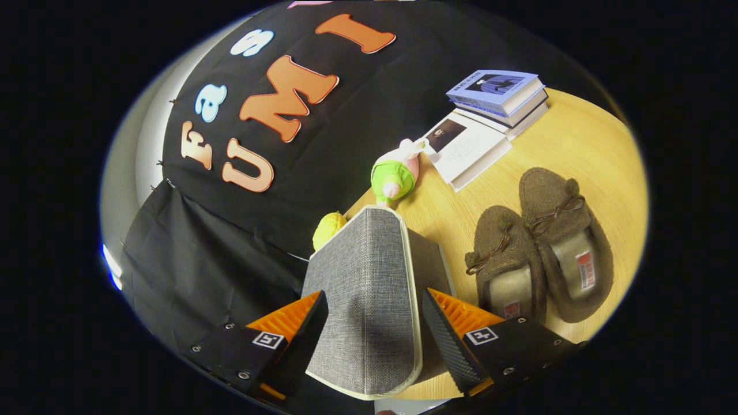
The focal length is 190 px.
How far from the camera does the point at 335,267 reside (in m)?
0.23

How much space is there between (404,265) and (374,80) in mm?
681

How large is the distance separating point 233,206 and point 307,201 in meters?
0.50

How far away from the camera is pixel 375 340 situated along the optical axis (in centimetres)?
12.2

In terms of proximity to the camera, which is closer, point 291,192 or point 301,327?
point 301,327

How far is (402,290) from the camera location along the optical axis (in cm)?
16.5

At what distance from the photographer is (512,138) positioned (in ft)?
0.88

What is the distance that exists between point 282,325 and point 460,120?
1.809ft

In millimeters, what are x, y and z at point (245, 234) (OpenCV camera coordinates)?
(-808, 141, 982)

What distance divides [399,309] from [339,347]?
7.8cm

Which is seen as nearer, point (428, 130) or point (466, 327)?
point (466, 327)

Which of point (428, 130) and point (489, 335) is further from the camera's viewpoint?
point (428, 130)

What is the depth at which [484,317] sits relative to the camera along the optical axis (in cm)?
8.6

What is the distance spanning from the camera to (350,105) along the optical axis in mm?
572

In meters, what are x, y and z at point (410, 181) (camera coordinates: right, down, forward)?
(0.084, -0.091, 0.429)

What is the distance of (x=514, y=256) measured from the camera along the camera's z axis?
149 millimetres

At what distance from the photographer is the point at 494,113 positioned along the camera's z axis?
25.8 cm

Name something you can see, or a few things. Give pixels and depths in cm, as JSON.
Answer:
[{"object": "open white-paged book", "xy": [470, 150], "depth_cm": 32.1}, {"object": "box", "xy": [429, 262], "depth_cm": 25.1}]
